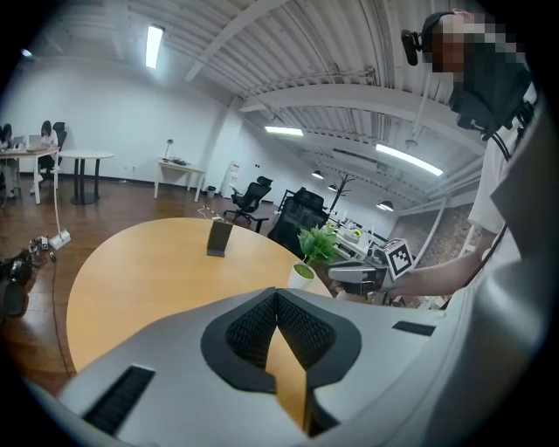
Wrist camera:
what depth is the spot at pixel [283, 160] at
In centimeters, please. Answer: 559.4 centimeters
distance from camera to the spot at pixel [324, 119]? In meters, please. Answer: 2.710 meters
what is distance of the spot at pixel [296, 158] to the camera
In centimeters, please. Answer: 545.3 centimeters
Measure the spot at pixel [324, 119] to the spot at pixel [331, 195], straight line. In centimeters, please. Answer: 286.7 centimeters
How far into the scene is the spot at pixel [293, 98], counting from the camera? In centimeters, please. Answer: 197.1 centimeters
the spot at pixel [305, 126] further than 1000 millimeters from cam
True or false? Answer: True
